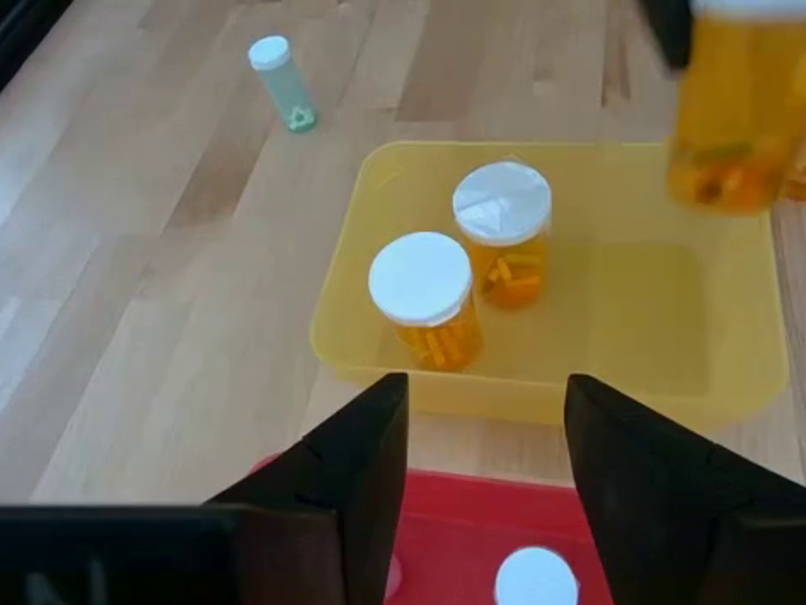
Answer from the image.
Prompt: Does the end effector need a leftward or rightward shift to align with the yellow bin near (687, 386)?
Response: right

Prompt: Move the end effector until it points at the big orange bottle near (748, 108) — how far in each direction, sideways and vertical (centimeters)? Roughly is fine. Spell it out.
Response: right: eight centimetres, then up: six centimetres

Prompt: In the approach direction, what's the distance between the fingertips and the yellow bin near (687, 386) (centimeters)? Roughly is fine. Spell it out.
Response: fourteen centimetres

